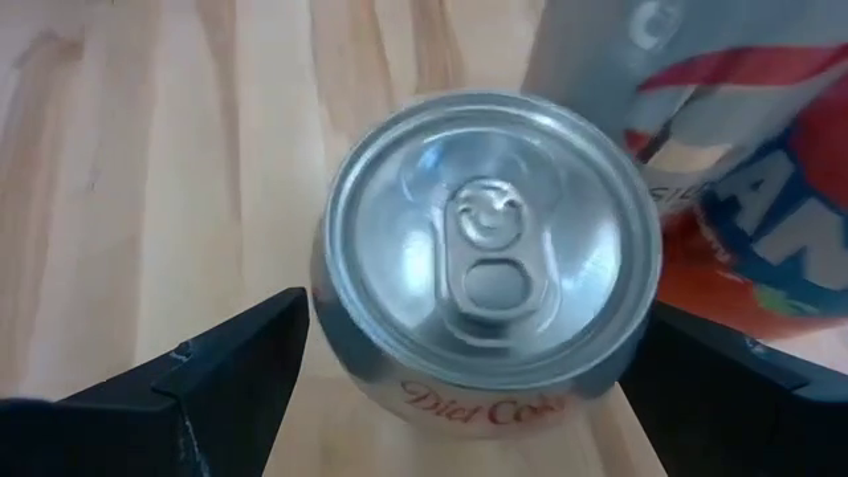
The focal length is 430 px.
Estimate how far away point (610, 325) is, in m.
0.070
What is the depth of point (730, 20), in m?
0.066
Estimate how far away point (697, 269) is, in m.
0.145
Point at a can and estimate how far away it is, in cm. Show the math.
Location: (486, 253)
Endpoints: (432, 428), (538, 100)
Size in the image = √((538 − 432)² + (428 − 100)²) = 345 px
Real size ≈ 6.3 cm
Depth = focal length × real size ÷ size in the image = 430 × 6.3 ÷ 345 = 7.9 cm
